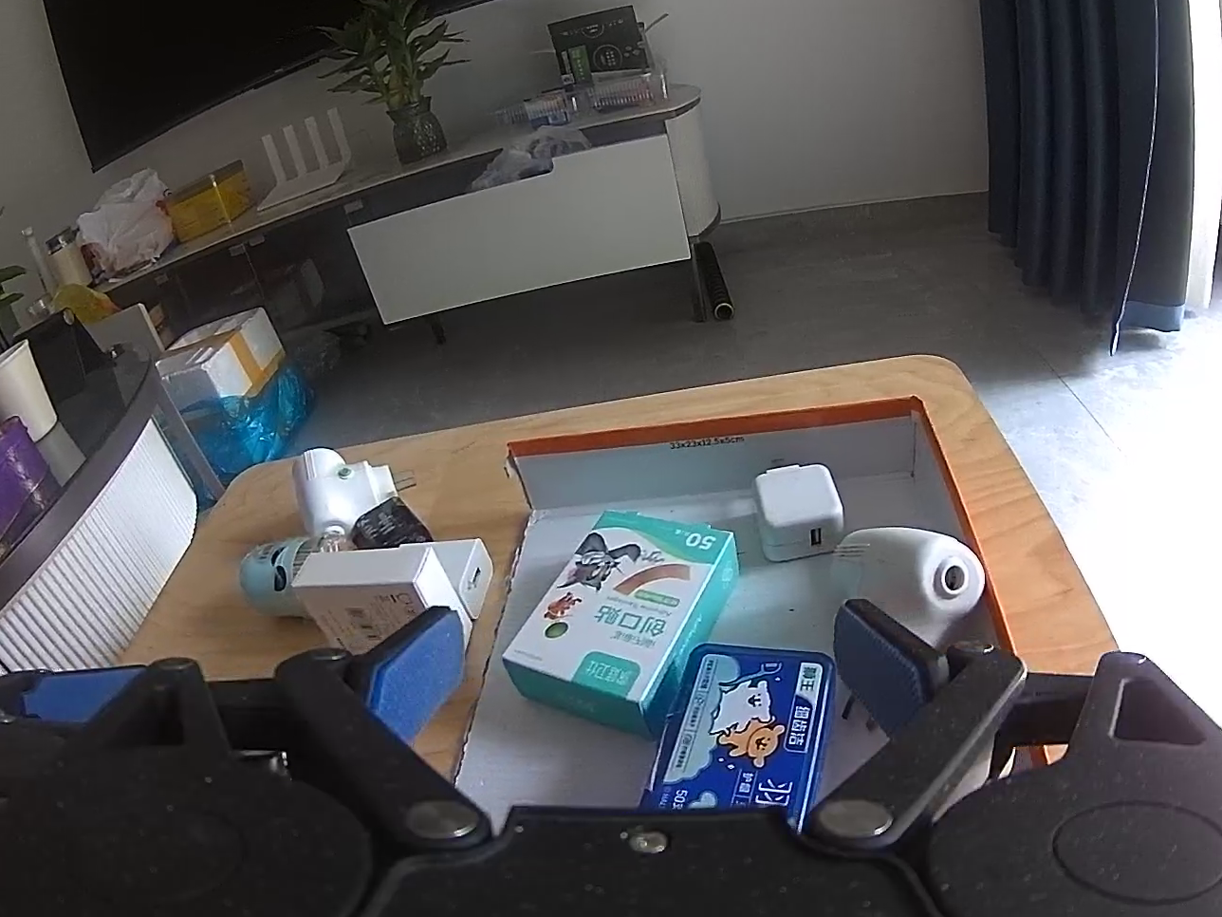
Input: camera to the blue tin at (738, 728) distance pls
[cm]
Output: 22.8
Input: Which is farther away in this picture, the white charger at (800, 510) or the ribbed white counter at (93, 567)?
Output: ribbed white counter
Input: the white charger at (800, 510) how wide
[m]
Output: 0.039
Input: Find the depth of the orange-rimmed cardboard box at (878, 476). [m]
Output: 0.357
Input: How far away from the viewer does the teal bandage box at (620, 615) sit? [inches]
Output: 11.1
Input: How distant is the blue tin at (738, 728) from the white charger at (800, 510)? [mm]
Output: 116
